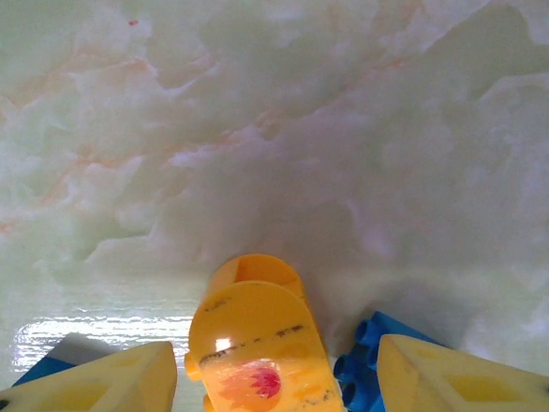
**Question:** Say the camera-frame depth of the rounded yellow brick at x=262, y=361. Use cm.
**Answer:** About 10.8 cm

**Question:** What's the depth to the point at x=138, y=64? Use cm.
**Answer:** About 12.7 cm

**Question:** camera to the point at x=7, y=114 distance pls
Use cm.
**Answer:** About 12.8 cm

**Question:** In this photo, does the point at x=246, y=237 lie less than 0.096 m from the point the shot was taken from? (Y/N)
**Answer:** N

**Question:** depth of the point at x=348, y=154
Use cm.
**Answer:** About 13.3 cm

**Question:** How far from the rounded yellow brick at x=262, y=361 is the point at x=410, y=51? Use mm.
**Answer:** About 115 mm

